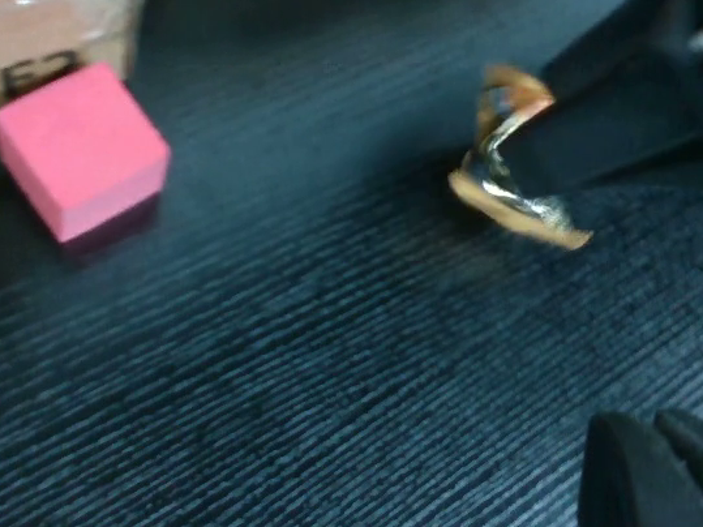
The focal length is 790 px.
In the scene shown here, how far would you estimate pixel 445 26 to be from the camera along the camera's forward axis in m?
0.340

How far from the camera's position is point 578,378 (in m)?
0.303

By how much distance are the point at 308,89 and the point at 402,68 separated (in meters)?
0.043

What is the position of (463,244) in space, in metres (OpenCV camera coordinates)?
(0.044, -0.007, 0.308)

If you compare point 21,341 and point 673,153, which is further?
point 21,341

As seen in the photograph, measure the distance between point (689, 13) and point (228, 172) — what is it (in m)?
0.160

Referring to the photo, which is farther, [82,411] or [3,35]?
[82,411]

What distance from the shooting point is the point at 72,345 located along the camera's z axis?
25.9 cm

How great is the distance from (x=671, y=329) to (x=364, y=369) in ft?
0.430

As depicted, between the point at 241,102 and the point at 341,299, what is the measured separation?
0.280 ft

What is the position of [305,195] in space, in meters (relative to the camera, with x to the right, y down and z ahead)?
(-0.017, -0.026, 0.297)

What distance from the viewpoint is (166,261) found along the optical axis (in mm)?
279

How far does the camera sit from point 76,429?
9.83 inches

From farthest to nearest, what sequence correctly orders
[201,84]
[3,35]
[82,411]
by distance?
[201,84] → [82,411] → [3,35]

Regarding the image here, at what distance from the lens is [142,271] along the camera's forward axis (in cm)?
27.4

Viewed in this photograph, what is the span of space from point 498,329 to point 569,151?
0.079 m

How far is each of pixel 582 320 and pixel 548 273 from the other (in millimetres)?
22

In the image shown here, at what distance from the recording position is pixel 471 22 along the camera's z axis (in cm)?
34.4

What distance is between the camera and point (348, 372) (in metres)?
0.280

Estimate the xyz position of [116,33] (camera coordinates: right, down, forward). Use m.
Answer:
(-0.076, -0.074, 0.255)

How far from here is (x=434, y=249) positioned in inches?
11.97

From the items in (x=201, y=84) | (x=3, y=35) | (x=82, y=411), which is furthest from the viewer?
(x=201, y=84)

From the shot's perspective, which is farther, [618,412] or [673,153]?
[618,412]
